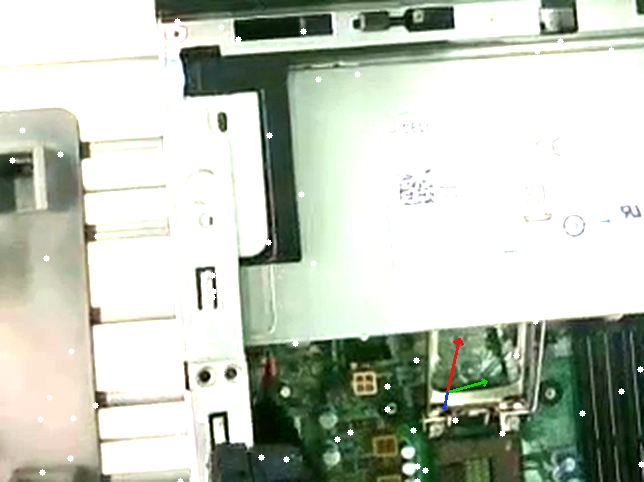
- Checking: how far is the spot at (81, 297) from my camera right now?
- ~0.359m
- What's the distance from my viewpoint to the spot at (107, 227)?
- ~0.365m
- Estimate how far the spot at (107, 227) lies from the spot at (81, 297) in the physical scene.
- ~0.035m
